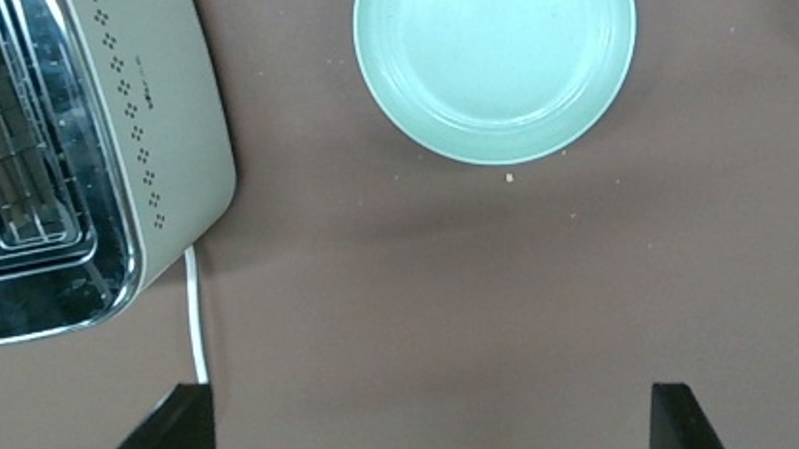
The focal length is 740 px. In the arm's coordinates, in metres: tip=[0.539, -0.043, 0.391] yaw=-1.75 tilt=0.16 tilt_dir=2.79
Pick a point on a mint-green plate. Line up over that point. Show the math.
Mint-green plate: at (496, 20)
Spot straight below the gripper: (482, 72)
Gap right in the image: about 0.010 m
Gap up in the image: about 0.038 m
Image right, in the arm's axes = (cos(yaw), sin(yaw)) = (cos(-1.75), sin(-1.75)) = (-0.178, -0.984)
Image up, in the arm's axes = (-sin(yaw), cos(yaw)) = (0.984, -0.178)
Move = gap right * image right + gap up * image up = 0.010 * (-0.178, -0.984) + 0.038 * (0.984, -0.178) = (0.036, -0.017) m
New position = tip + move = (0.539, -0.043) + (0.036, -0.017) = (0.575, -0.060) m
Distance to move = sqrt(0.036^2 + (-0.017)^2) = 0.040 m
Lined up before the move (within 0.02 m)? 0.040 >= 0.02, so no
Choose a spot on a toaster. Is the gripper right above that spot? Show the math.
Toaster: at (48, 153)
Spot straight below the gripper: (482, 72)
Gap right in the image: about -0.219 m
Gap up in the image: about -0.005 m
Image right, in the arm's axes = (cos(yaw), sin(yaw)) = (cos(-1.75), sin(-1.75)) = (-0.178, -0.984)
Image up, in the arm's axes = (-sin(yaw), cos(yaw)) = (0.984, -0.178)
Move = gap right * image right + gap up * image up = -0.219 * (-0.178, -0.984) + (-0.005) * (0.984, -0.178) = (0.034, 0.216) m
New position = tip + move = (0.539, -0.043) + (0.034, 0.216) = (0.573, 0.173) m
Distance to move = sqrt(0.034^2 + 0.216^2) = 0.219 m
Lined up (within 0.02 m)? 0.219 >= 0.02, so no
